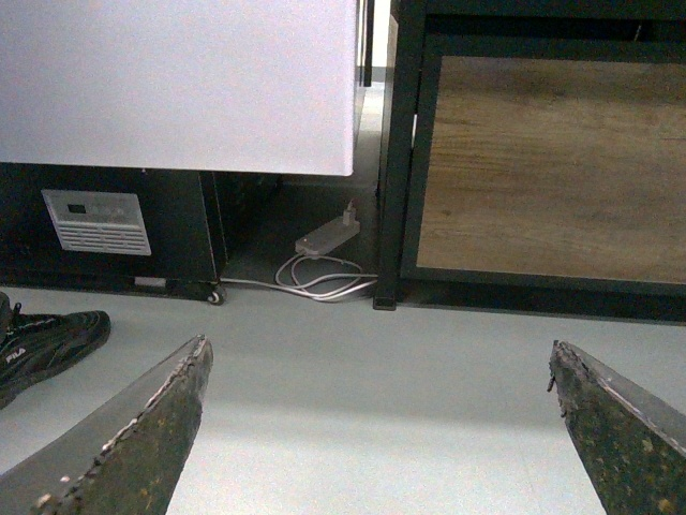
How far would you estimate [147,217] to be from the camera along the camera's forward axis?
2.971ft

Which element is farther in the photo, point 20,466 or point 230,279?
point 230,279

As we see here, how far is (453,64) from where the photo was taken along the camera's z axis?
713 millimetres

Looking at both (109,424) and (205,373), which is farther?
(205,373)

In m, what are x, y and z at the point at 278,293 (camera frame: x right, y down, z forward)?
(-0.151, 0.074, 1.006)

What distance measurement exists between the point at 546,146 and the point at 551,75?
0.379ft

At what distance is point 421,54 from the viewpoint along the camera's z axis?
2.298ft

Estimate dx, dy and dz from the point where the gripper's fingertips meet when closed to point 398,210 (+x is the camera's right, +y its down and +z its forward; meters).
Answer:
(0.101, -0.122, 0.741)

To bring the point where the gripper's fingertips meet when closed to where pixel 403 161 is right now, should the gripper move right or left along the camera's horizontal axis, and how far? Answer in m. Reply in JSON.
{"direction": "right", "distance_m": 0.104}

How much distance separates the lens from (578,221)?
2.735 feet

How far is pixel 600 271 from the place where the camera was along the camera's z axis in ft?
2.911

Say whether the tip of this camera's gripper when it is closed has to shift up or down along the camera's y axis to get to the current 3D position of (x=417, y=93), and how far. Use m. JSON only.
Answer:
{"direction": "up", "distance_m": 0.309}

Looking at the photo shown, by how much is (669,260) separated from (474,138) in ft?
1.603

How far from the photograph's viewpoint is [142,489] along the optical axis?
7.2 centimetres

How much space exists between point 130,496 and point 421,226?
0.814 metres

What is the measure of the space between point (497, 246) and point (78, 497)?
87.7 centimetres

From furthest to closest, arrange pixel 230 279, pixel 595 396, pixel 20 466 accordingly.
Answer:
pixel 230 279 > pixel 595 396 > pixel 20 466

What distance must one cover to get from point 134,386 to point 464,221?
82.9 cm

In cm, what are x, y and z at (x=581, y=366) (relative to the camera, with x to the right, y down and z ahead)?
(5.0, 2.2, 8.8)

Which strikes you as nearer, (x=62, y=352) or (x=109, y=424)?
(x=109, y=424)

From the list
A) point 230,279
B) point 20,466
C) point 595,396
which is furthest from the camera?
point 230,279

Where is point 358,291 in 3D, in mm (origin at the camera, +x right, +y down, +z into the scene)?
(39, 69, 1017)

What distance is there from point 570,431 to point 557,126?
77.2 centimetres

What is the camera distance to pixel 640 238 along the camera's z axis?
2.775 feet

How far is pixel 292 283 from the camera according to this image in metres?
1.020

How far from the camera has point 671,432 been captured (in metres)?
0.068

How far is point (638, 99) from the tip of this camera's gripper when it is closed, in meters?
0.839
